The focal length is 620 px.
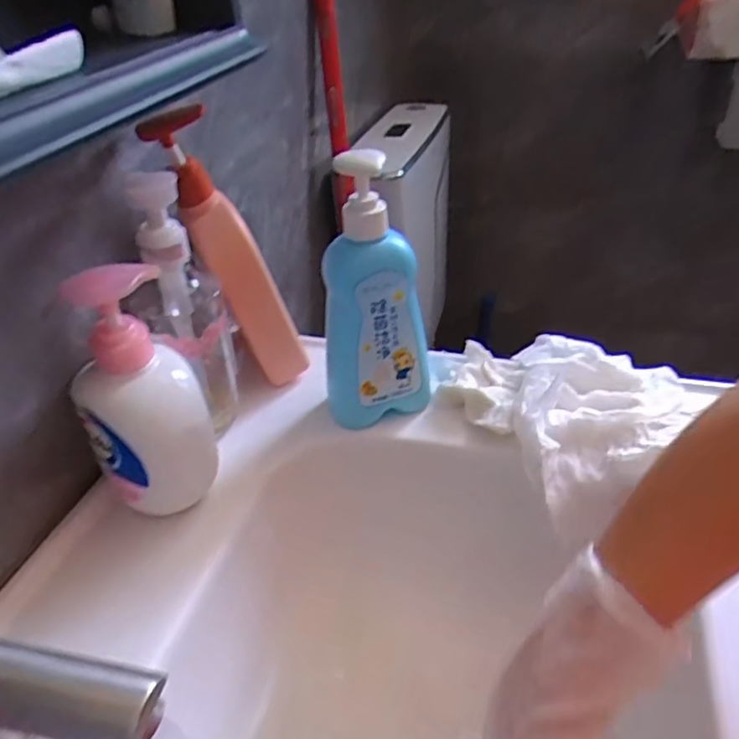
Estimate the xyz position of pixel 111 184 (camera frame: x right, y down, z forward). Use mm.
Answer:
(-183, -131, 442)

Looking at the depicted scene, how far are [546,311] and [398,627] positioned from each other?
4.004ft

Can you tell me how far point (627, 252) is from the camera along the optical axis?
1.325m

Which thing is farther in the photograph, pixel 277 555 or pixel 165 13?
pixel 277 555

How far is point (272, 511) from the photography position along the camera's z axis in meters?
0.472

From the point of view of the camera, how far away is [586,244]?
1316mm

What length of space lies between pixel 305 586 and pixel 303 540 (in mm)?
34

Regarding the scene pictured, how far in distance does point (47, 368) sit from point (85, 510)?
10.7 cm

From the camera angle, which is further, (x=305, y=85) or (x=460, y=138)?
(x=460, y=138)

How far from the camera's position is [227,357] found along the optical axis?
0.488m

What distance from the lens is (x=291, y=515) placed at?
47.3 centimetres

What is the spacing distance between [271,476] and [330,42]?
53.2cm

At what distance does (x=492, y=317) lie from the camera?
5.259 ft

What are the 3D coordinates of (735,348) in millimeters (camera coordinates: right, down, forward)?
(849, -48, 1447)

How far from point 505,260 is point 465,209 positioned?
163mm

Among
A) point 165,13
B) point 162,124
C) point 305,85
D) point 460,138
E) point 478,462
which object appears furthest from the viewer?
point 460,138

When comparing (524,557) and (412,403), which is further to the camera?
(412,403)

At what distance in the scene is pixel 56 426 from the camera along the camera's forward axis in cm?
42.1

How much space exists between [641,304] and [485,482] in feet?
3.657

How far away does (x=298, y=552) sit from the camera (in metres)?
0.472

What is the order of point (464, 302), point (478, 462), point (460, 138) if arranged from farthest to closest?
1. point (464, 302)
2. point (460, 138)
3. point (478, 462)

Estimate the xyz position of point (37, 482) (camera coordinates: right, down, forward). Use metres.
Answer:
(-0.216, 0.073, 0.406)

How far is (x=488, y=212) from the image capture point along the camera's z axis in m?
1.261
